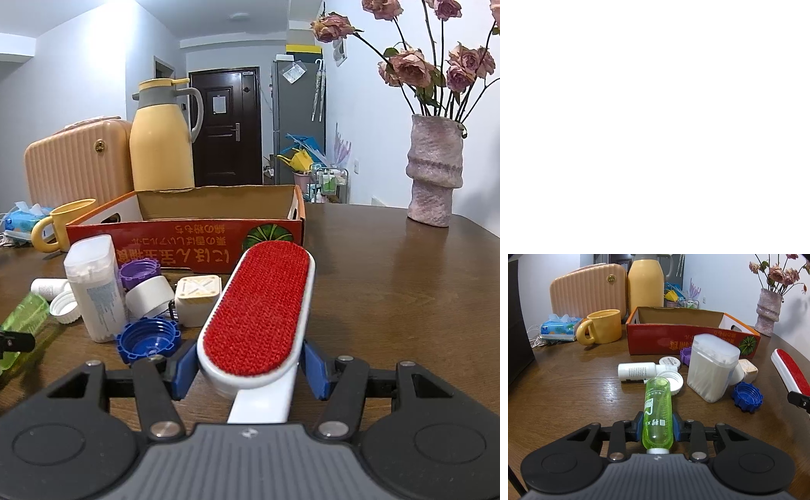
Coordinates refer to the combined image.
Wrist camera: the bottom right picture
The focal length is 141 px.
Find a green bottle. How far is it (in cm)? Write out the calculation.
Pixel: (658, 414)
Opposite edges: (643, 415), (672, 414)
Span in pixels = √((672 - 643)² + (415 - 414)²) = 29 px
Physical span ≈ 2.8 cm
Distance = focal length × physical span / span in pixels = 141 × 2.8 / 29 = 13.6 cm
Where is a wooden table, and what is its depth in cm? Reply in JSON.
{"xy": [565, 386], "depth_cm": 21.7}
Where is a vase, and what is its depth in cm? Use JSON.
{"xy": [769, 311], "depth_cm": 45.1}
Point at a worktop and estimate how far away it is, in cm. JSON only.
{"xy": [574, 390], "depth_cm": 21.0}
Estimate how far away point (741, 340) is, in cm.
27.9
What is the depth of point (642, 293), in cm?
42.2
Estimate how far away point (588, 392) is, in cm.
21.0
